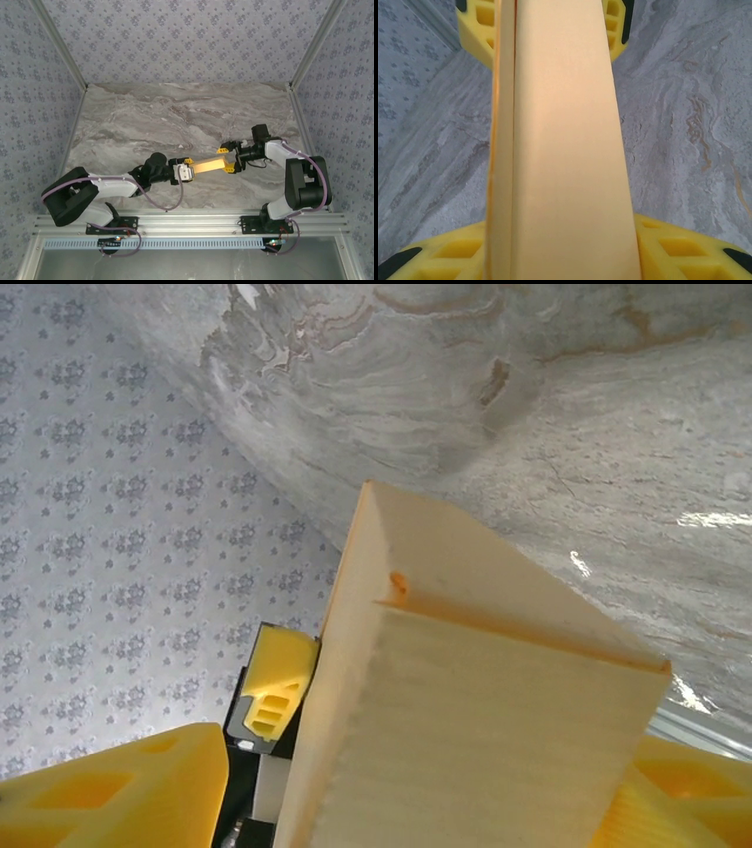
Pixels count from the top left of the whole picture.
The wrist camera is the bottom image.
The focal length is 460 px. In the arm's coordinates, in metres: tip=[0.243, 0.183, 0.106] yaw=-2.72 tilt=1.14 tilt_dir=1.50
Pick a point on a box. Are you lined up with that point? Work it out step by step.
Box: at (470, 697)
Spot straight below the gripper: (672, 428)
Offset right in the picture ~ 0.000 m
Offset up in the picture ~ 0.039 m (measured in the arm's xy plane; from this camera angle, the point appears below the landing spot)
Picture right, in the arm's axes = (cos(yaw), sin(yaw)) = (cos(-2.72), sin(-2.72)) = (-0.912, -0.409)
Picture up, in the arm's axes = (-sin(yaw), cos(yaw)) = (0.409, -0.912)
Move = offset right * picture right + offset up * picture up = 0.000 * (-0.912, -0.409) + 0.039 * (0.409, -0.912) = (0.016, -0.036) m
Target = tip + move = (0.243, 0.183) + (0.016, -0.036) = (0.259, 0.147) m
Length of the move = sqrt(0.016**2 + (-0.036)**2) = 0.039 m
Lined up (within 0.02 m)? 0.039 >= 0.02, so no
